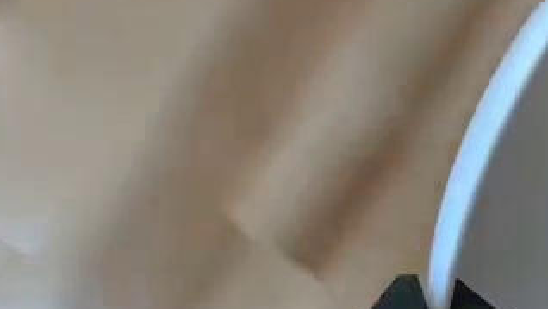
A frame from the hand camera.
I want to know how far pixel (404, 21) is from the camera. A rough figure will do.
Around 9 inches.
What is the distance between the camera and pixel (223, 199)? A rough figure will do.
Looks like 8 inches.
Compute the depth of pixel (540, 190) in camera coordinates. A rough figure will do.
That's 4 inches.
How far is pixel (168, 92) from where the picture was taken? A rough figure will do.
About 8 inches.
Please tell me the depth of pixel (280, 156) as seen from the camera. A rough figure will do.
About 8 inches from the camera.
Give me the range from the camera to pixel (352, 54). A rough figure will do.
9 inches from the camera.
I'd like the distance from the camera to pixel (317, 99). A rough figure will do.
It's 9 inches away.
